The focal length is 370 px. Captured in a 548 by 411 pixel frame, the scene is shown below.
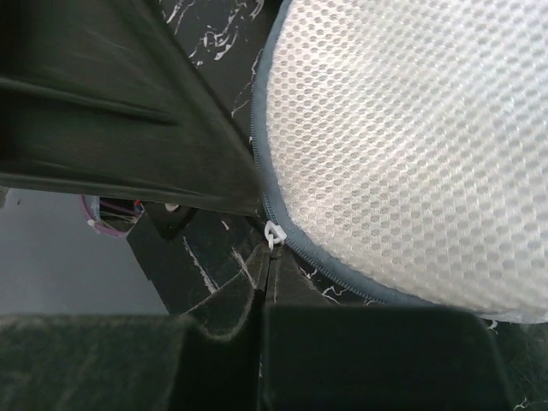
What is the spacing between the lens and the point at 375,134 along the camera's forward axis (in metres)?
0.13

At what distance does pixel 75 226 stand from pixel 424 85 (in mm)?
465

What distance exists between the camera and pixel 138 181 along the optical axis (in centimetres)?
10.8

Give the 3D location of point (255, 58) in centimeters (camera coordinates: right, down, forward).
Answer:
(-1.7, -13.7, 34.9)

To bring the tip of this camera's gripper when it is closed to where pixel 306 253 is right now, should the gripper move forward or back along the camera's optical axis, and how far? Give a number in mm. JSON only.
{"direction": "back", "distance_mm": 19}

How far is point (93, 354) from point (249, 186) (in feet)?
0.28

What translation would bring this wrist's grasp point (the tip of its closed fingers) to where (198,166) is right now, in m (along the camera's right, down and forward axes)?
(-0.021, -0.031, -0.039)

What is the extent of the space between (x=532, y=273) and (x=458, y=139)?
4.4cm

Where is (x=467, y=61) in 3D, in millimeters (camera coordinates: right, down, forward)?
(62, -46, 115)

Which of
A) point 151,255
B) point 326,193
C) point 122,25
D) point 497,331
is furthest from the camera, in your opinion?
point 151,255

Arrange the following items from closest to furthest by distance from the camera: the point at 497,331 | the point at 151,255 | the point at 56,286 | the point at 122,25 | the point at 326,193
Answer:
the point at 122,25
the point at 326,193
the point at 497,331
the point at 151,255
the point at 56,286

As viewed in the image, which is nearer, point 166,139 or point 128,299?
point 166,139

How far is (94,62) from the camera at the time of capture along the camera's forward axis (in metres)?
0.10

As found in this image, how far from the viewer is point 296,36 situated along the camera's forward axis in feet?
0.49

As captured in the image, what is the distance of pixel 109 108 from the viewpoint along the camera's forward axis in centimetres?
10.1

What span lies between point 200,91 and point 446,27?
0.08m

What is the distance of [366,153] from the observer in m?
0.13

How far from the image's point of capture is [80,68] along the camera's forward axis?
98 millimetres

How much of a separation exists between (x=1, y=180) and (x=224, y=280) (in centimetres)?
23.9

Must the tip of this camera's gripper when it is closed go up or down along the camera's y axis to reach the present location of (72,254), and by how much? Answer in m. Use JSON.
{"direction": "down", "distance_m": 0.042}

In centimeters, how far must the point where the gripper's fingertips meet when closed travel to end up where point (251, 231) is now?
16.8

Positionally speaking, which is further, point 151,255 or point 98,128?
point 151,255

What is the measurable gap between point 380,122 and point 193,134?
6.4 centimetres

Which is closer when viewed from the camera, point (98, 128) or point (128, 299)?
point (98, 128)

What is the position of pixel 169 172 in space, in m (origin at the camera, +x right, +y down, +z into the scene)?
(-0.030, -0.009, 0.109)

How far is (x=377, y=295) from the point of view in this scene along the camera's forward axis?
0.12 meters

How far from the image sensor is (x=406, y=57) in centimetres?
12.6
